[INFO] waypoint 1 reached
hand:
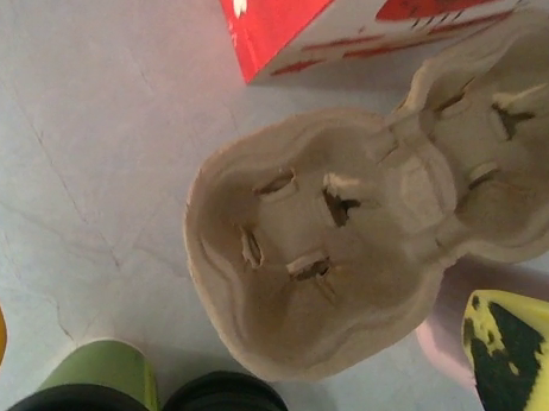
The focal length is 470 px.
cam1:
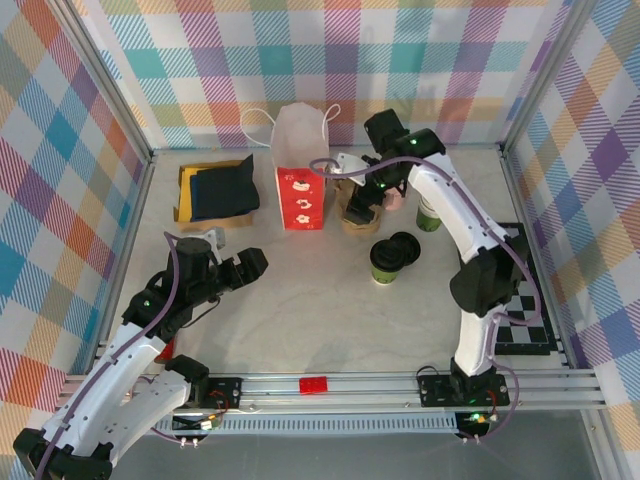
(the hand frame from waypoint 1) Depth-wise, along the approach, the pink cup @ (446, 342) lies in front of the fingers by 139 millimeters.
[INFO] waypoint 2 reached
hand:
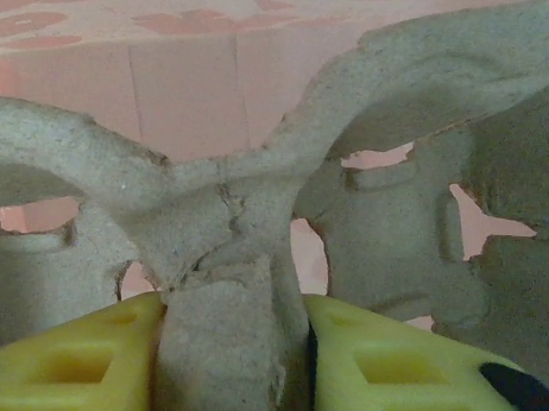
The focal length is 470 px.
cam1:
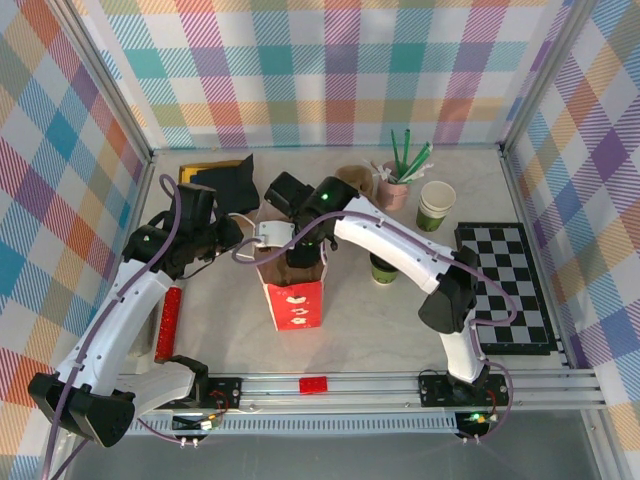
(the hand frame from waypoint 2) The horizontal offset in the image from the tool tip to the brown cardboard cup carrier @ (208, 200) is 4 millimeters to the left.
